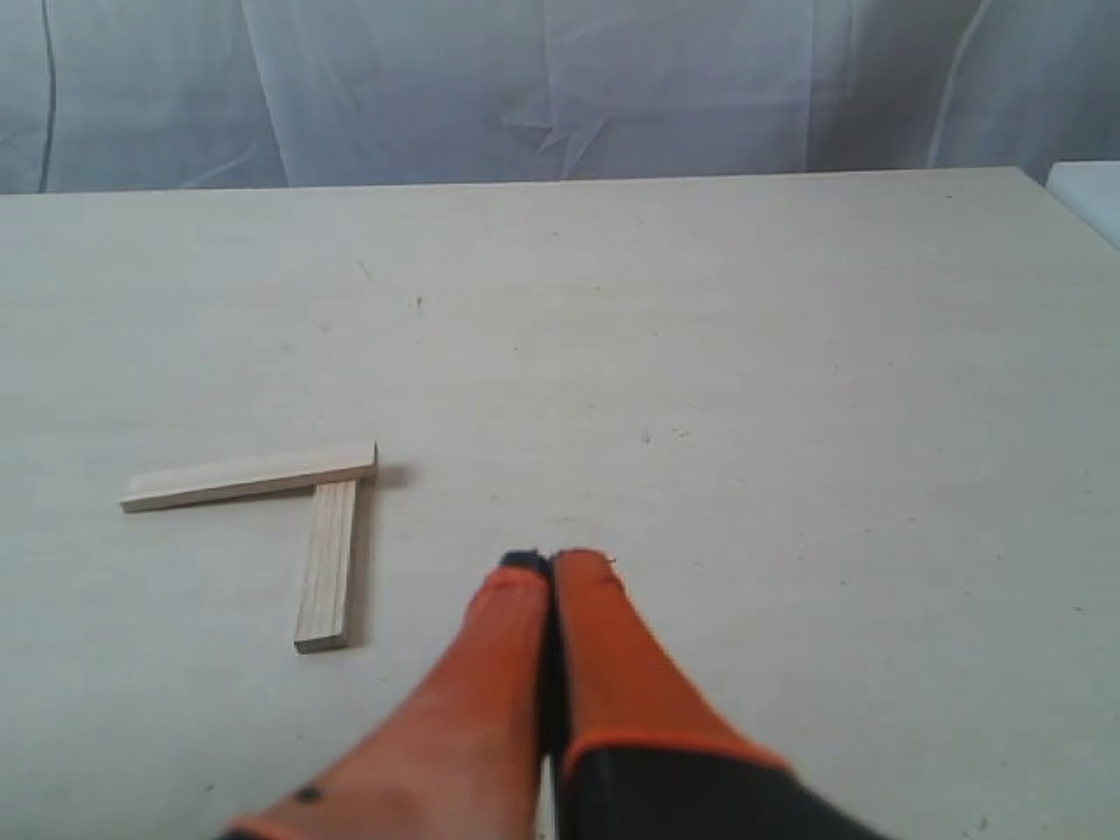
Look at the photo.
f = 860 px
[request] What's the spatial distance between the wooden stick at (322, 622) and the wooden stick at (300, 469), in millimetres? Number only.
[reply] 86
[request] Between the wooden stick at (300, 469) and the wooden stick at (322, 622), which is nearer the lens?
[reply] wooden stick at (322, 622)
